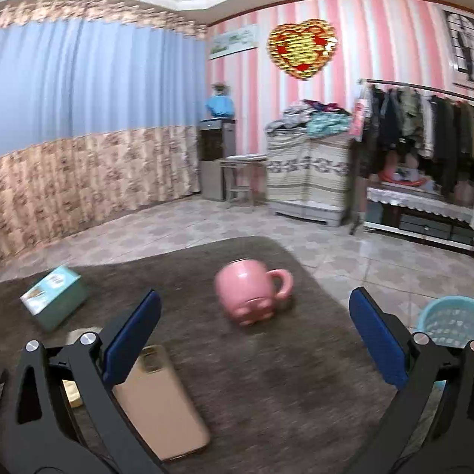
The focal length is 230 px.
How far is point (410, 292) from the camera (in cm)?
107.6
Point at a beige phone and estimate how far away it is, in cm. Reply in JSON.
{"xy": [160, 403], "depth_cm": 17.5}
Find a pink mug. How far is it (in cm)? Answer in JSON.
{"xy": [242, 284], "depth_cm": 29.5}
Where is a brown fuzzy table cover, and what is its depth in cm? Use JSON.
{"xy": [291, 392], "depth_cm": 19.8}
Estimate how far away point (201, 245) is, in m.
0.488
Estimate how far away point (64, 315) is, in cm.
26.1
